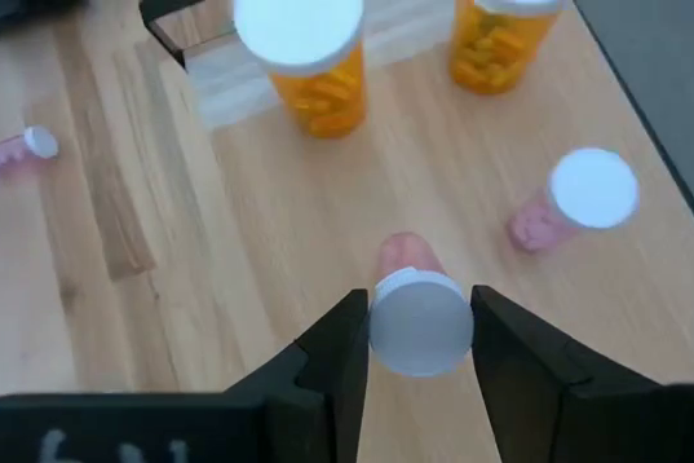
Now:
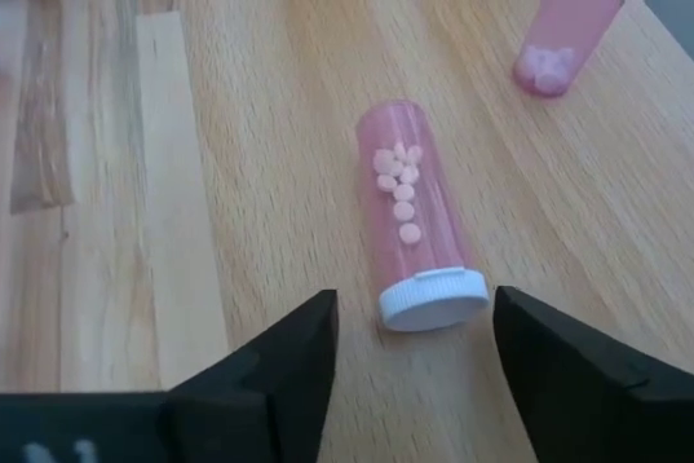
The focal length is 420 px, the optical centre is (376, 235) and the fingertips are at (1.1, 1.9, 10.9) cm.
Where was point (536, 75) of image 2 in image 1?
[528, 240]
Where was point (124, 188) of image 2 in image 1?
[192, 249]
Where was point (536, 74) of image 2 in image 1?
[528, 239]
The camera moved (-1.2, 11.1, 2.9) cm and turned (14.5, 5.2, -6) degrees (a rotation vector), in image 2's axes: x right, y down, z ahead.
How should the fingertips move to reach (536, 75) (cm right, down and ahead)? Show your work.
In image 1: (528, 240)
Lens distortion: small
Without the rotation = (528, 240) rotated by (-14.5, -5.2, 6) degrees = (484, 362)
Disparity in y = 362 - 75 = 287 px
Pixels from centre = 362 - 235 = 127 px
Depth = (focal length * move down - pixels from centre * move ahead) / disparity = (420 * 11.1 - 127 * 2.9) / 287 = (4662 - 368.3) / 287 = 4293.7 / 287 = 15.0 cm
Right of the camera = (x - centre x) * depth / focal length = (536 - 376) * 15.0 / 420 = 5.7 cm
Down from the camera = (y - centre y) * depth / focal length = (75 - 235) * 15.0 / 420 = -5.7 cm
Offset = (right, down, depth) - fingertips = (5.7, -5.7, 15.0) - (1.1, 1.9, 10.9) = (4.6, -7.6, 4.1) cm
Would the fingertips close on that exact spot? no
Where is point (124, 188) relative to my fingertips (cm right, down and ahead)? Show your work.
In image 1: (192, 249)
Lens distortion: small
Without the rotation = (192, 249) rotated by (-14.5, -5.2, 6) degrees = (130, 338)
Disparity in y = 338 - 188 = 150 px
Pixels from centre = 338 - 235 = 103 px
Depth = (focal length * move down - pixels from centre * move ahead) / disparity = (420 * 11.1 - 103 * 2.9) / 150 = (4662 - 298.7) / 150 = 4363.3 / 150 = 29.1 cm
Right of the camera = (x - centre x) * depth / focal length = (124 - 376) * 29.1 / 420 = -17.5 cm
Down from the camera = (y - centre y) * depth / focal length = (188 - 235) * 29.1 / 420 = -3.3 cm
Offset = (right, down, depth) - fingertips = (-17.5, -3.3, 29.1) - (1.1, 1.9, 10.9) = (-18.6, -5.2, 18.2) cm
Would the fingertips close on that exact spot? no
